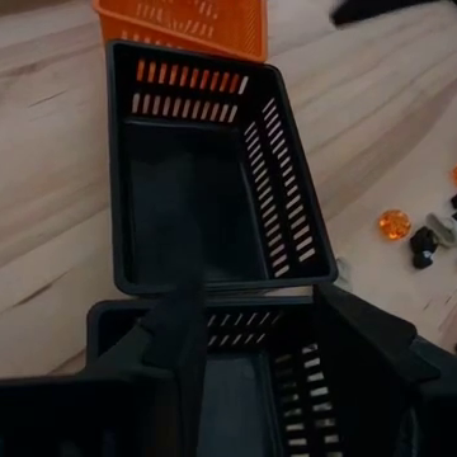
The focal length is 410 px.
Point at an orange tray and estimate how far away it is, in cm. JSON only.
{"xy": [205, 26], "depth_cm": 35.7}
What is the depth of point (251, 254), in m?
0.267
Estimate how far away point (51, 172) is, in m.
0.247
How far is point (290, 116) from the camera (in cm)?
26.0
